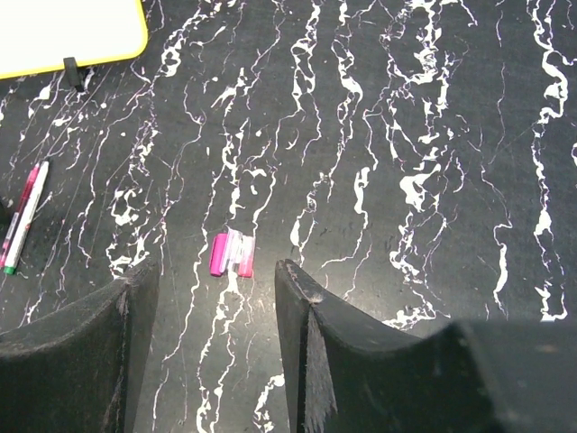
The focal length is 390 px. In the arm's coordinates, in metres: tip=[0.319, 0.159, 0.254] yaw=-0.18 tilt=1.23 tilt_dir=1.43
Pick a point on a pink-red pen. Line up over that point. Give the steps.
Pink-red pen: at (33, 173)
Going straight down, the gripper lands at: (252, 326)
Offset right in the picture ≈ -0.239 m
Offset up in the picture ≈ 0.167 m
Picture right, in the arm's axes = (cos(yaw), sin(yaw)) = (cos(-0.18), sin(-0.18)) = (0.984, -0.179)
Picture up, in the arm's axes = (-sin(yaw), cos(yaw)) = (0.179, 0.984)
Move = offset right × picture right + offset up × picture up = -0.239 × (0.984, -0.179) + 0.167 × (0.179, 0.984) = (-0.205, 0.207) m
New position = tip + move = (0.319, 0.159) + (-0.205, 0.207) = (0.114, 0.366) m
Length of the move = √((-0.205)² + 0.207²) = 0.291 m
Lined up already (within 0.02 m)? 0.291 ≥ 0.02, so no
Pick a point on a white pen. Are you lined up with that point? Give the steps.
White pen: at (10, 266)
Going straight down, the gripper lands at: (252, 326)
Offset right in the picture ≈ -0.247 m
Offset up in the picture ≈ 0.062 m
Picture right, in the arm's axes = (cos(yaw), sin(yaw)) = (cos(-0.18), sin(-0.18)) = (0.984, -0.179)
Picture up, in the arm's axes = (-sin(yaw), cos(yaw)) = (0.179, 0.984)
Move = offset right × picture right + offset up × picture up = -0.247 × (0.984, -0.179) + 0.062 × (0.179, 0.984) = (-0.232, 0.105) m
New position = tip + move = (0.319, 0.159) + (-0.232, 0.105) = (0.087, 0.264) m
Length of the move = √((-0.232)² + 0.105²) = 0.255 m
Lined up (within 0.02 m)? 0.255 ≥ 0.02, so no
